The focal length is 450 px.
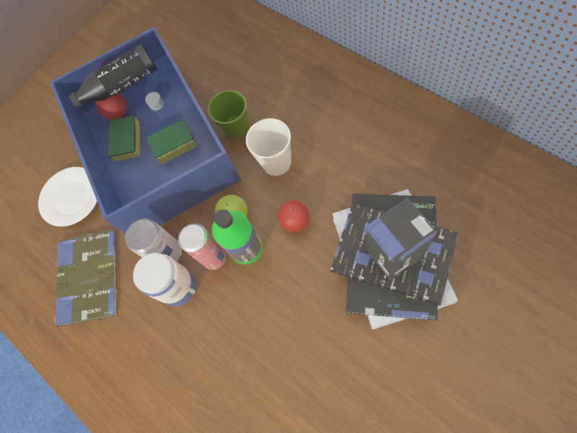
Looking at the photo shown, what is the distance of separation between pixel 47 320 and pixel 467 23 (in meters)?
0.977

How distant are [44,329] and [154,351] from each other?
24.4 centimetres

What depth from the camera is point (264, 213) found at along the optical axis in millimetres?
926

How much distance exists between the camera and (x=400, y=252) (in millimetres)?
661

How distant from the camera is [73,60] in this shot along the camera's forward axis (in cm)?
115.7

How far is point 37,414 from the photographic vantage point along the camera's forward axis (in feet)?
5.552

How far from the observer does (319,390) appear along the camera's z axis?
788 millimetres

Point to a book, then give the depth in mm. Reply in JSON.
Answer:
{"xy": [86, 278], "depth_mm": 917}

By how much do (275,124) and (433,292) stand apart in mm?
436

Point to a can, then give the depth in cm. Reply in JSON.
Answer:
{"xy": [151, 239], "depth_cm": 80.5}

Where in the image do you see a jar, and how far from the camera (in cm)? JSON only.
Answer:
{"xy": [164, 279], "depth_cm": 76.9}

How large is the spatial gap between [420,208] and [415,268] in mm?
119

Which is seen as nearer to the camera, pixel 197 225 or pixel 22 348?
pixel 197 225

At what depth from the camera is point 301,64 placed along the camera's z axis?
41.32 inches

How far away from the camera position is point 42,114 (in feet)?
3.631

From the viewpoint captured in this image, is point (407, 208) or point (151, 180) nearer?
point (407, 208)

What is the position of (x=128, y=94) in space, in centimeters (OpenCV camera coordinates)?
(-38.9, -29.6, 108.6)

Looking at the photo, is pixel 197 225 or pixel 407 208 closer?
pixel 407 208

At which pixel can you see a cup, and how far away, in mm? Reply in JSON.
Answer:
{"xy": [229, 111], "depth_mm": 1005}

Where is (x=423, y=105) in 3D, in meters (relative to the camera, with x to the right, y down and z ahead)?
(0.291, -0.239, 0.964)

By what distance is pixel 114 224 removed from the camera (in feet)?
2.830
